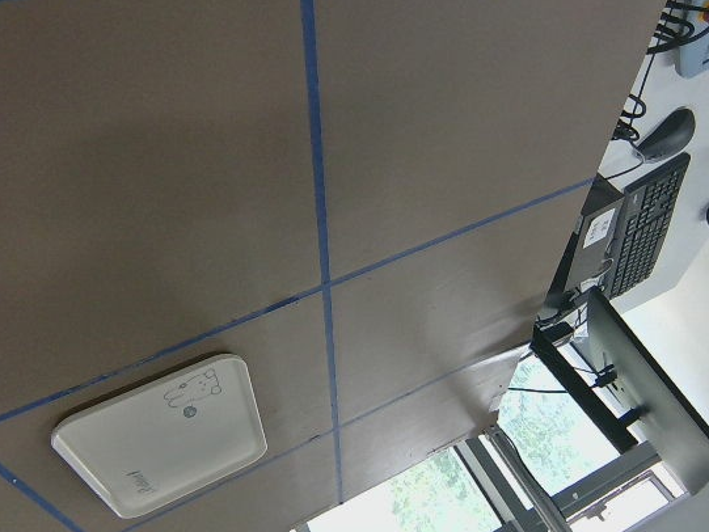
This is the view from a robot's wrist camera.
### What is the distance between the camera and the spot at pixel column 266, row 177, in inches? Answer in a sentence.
The depth is 21.2 in.

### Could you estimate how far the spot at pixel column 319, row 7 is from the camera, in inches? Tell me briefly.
Maybe 17.4 in.

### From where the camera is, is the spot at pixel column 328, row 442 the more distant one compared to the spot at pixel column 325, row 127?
Yes

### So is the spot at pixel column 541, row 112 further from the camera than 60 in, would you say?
No

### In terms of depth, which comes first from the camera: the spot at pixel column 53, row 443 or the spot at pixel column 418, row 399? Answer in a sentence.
The spot at pixel column 53, row 443 sits closer.

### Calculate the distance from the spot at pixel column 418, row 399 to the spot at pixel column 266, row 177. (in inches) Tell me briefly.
Looks like 26.3 in.

